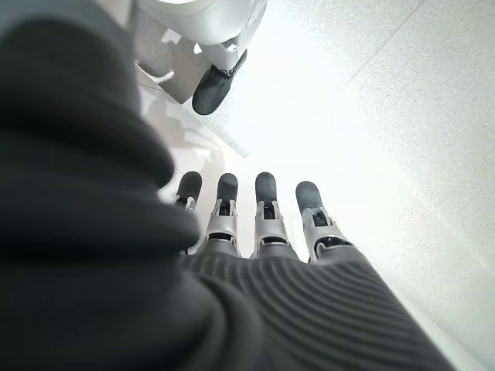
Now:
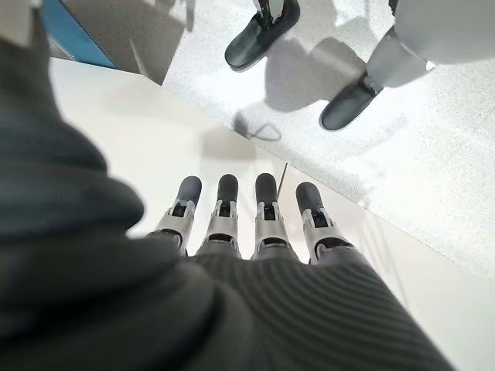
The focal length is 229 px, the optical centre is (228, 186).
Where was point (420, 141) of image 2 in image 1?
[290, 107]
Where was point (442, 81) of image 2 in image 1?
[313, 56]
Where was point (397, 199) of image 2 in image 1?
[267, 158]
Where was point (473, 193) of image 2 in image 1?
[324, 160]
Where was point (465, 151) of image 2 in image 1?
[322, 122]
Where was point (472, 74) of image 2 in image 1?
[336, 55]
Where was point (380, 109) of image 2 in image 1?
[262, 69]
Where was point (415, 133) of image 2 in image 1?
[287, 99]
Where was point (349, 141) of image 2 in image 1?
[234, 95]
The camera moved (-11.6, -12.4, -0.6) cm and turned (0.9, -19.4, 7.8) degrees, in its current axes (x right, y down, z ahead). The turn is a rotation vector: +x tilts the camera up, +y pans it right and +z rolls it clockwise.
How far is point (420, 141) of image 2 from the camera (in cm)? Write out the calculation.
In image 1: (290, 107)
Lens distortion: small
Corrected for the turn = (290, 107) rotated by (-0.9, 19.4, -7.8) degrees = (371, 84)
Parallax in y = 84 - 141 = -57 px
Pixels from centre = 84 - 186 = -102 px
Depth = (focal length * move down - pixels from centre * move ahead) / parallax = (229 * (-12.4) - (-102) * (-0.6)) / (-57) = (-2839.6 - 61.2) / (-57) = -2900.8 / (-57) = 50.9 cm
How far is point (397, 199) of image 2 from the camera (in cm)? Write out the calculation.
In image 1: (267, 158)
Lens distortion: small
Corrected for the turn = (267, 158) rotated by (-0.9, 19.4, -7.8) degrees = (350, 147)
Parallax in y = 147 - 199 = -52 px
Pixels from centre = 147 - 186 = -39 px
Depth = (focal length * move down - pixels from centre * move ahead) / parallax = (229 * (-12.4) - (-39) * (-0.6)) / (-52) = (-2839.6 - 23.4) / (-52) = -2863 / (-52) = 55.1 cm
